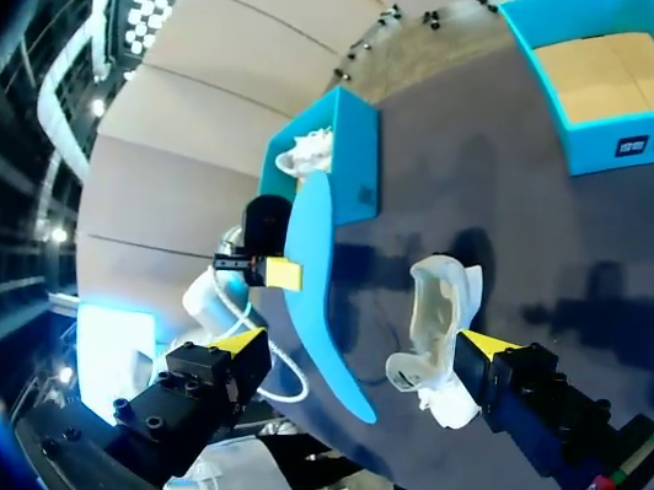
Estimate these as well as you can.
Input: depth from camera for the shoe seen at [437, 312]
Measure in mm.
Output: 384 mm
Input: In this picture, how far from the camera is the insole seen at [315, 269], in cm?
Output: 20.0 cm
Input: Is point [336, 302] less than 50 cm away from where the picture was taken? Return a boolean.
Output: False
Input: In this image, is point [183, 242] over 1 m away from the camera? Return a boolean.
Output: True
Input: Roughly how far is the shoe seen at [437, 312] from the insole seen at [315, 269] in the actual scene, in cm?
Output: 27.7 cm
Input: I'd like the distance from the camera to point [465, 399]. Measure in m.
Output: 0.293 m
